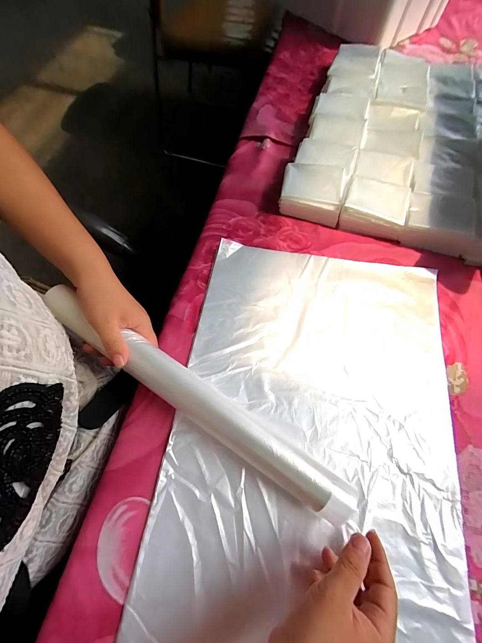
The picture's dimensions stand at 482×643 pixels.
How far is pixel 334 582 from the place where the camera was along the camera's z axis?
0.212 m

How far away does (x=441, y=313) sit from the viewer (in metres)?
0.379

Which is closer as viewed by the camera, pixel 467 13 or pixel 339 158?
pixel 339 158

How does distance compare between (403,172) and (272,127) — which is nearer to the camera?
(403,172)

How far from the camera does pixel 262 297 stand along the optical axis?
15.24 inches

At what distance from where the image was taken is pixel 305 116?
0.520m

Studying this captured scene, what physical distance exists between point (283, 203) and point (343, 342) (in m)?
0.218

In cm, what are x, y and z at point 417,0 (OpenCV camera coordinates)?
(36.7, -66.5, 60.1)

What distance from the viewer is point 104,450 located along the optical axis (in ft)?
1.106

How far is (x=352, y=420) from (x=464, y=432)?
126 mm

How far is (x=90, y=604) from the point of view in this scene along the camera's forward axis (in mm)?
259

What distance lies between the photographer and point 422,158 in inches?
17.03

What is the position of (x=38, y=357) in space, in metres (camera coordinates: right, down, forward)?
(-0.143, 0.025, 0.205)

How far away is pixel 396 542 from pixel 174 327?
1.069ft

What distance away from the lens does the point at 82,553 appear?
27.6 cm

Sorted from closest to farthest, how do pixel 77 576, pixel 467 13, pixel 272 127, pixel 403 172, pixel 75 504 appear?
pixel 77 576, pixel 75 504, pixel 403 172, pixel 272 127, pixel 467 13

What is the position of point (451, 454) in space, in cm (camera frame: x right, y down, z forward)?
(22.6, 14.3, 31.2)

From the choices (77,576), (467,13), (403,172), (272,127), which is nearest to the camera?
(77,576)

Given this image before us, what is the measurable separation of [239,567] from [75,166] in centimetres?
172.1

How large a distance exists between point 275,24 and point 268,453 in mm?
1117

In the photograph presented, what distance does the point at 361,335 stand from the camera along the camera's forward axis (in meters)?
0.366

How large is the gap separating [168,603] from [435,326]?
41.5cm

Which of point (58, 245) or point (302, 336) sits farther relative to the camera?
point (302, 336)
